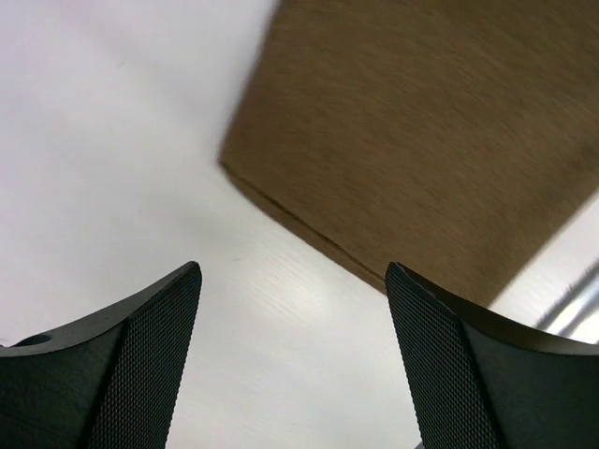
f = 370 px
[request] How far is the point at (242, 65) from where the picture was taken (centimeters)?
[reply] 23.5 cm
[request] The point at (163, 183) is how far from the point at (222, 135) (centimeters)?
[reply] 5.5 cm
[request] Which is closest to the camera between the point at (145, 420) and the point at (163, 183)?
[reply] the point at (145, 420)
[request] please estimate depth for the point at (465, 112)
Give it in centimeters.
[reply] 23.6 cm
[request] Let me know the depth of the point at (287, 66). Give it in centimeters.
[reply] 23.1 cm
